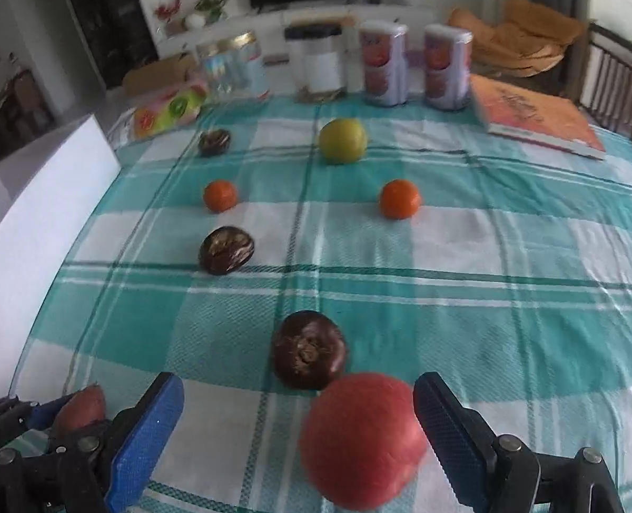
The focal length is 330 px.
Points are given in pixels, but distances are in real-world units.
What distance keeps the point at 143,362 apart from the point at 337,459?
0.170 meters

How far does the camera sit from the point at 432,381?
9.7 cm

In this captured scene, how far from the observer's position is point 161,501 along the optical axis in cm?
14.2

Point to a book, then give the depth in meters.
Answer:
(534, 121), 0.345 meters

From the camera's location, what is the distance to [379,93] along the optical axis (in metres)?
0.405

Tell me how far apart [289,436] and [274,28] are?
9.309 feet

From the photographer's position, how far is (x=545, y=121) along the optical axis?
1.128 ft

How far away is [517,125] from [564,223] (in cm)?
16.2

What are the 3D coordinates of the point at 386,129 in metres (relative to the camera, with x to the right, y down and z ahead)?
(0.088, -0.160, 0.377)

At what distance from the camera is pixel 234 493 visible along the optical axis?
5.83 inches

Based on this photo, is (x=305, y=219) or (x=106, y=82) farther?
(x=106, y=82)

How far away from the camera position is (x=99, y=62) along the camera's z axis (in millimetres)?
2337

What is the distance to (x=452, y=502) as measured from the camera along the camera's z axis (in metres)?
0.133

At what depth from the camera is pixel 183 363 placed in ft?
0.679

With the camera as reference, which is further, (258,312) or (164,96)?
(164,96)

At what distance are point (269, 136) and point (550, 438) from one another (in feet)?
1.381

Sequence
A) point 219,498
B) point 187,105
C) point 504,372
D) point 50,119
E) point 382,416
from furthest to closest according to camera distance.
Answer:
point 50,119, point 187,105, point 504,372, point 219,498, point 382,416

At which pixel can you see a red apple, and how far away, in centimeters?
(363, 439), 11.2 centimeters

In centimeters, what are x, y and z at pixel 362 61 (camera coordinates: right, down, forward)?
(6.7, -27.1, 38.9)

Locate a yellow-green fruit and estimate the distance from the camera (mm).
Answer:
(342, 140), 307 mm
